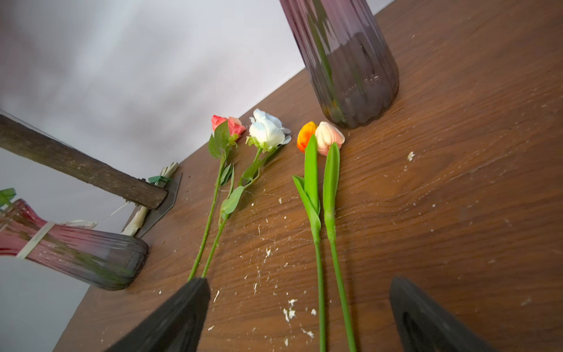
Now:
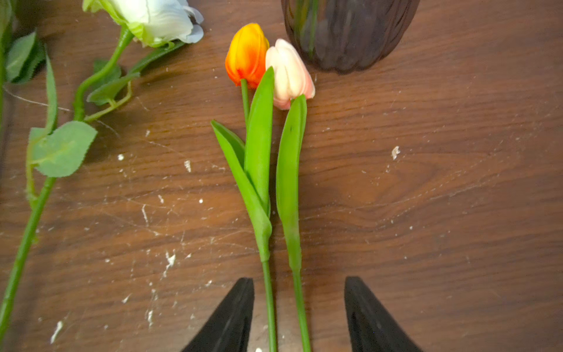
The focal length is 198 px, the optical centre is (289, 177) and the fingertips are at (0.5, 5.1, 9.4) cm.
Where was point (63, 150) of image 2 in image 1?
[232, 200]
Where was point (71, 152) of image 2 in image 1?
[234, 200]
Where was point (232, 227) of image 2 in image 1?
[300, 229]
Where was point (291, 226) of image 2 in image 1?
[328, 215]
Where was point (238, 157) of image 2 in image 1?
[302, 185]
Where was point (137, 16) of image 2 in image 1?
[262, 139]
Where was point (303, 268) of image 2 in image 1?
[344, 249]
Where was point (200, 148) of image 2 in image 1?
[286, 190]
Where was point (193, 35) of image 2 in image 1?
[286, 140]
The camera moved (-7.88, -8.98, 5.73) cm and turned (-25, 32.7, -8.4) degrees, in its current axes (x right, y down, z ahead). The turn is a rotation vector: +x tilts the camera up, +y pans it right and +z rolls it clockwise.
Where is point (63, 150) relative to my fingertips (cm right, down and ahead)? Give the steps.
Match in image 1: (232, 200)
Lens distortion: small
With the camera's turn undone = (232, 200) rotated by (25, -32.7, 8.4) degrees = (53, 72)
Shift in y = 72 - 150 = -78 px
Pixels from centre = 72 - 177 = -105 px
Depth = (focal length * move down - pixels from centre * move ahead) / shift = (198 * (-8.98) - (-105) * 5.73) / (-78) = (-1778.04 - (-601.65)) / (-78) = -1176.39 / (-78) = 15.1 cm
Right of the camera: about -17.3 cm
Down from the camera: about -1.9 cm
From the fingertips = (right, down, depth) - fingertips = (-17.3, -1.9, 15.1) - (0.5, 5.1, 9.4) = (-17.8, -7.0, 5.7) cm
Would closing now pinch that exact spot? no
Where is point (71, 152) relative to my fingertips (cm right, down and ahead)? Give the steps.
Match in image 1: (234, 200)
Lens distortion: small
With the camera's turn undone = (234, 200) rotated by (25, -32.7, 8.4) degrees = (57, 73)
Shift in y = 73 - 152 = -79 px
Pixels from centre = 73 - 177 = -104 px
Depth = (focal length * move down - pixels from centre * move ahead) / shift = (198 * (-8.98) - (-104) * 5.73) / (-79) = (-1778.04 - (-595.92)) / (-79) = -1182.12 / (-79) = 15.0 cm
Right of the camera: about -16.6 cm
Down from the camera: about -1.7 cm
From the fingertips = (right, down, depth) - fingertips = (-16.6, -1.7, 15.0) - (0.5, 5.1, 9.4) = (-17.1, -6.8, 5.6) cm
Would closing now pinch that exact spot? no
